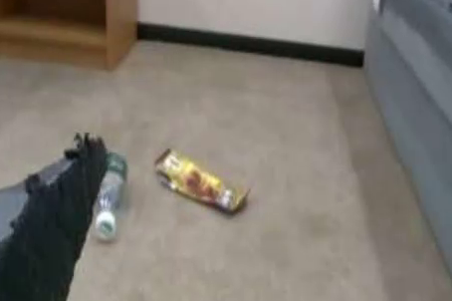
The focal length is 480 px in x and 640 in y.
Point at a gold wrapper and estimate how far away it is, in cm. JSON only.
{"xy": [176, 169], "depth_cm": 97.8}
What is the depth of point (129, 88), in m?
1.360
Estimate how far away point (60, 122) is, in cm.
113.7
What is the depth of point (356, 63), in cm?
175.9
